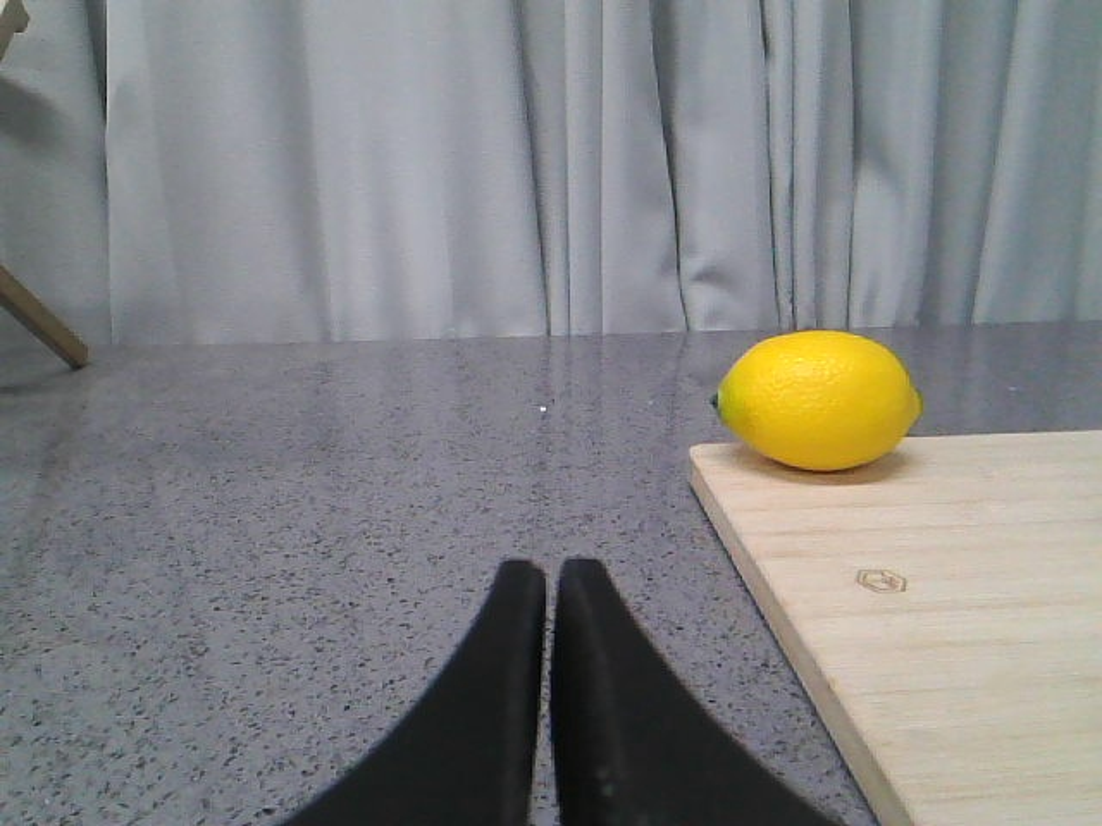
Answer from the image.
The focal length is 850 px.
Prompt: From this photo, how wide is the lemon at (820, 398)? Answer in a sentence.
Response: The span of the lemon at (820, 398) from edge to edge is 7.6 cm.

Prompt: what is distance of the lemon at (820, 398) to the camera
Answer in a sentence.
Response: In camera coordinates, the lemon at (820, 398) has a depth of 36.5 cm.

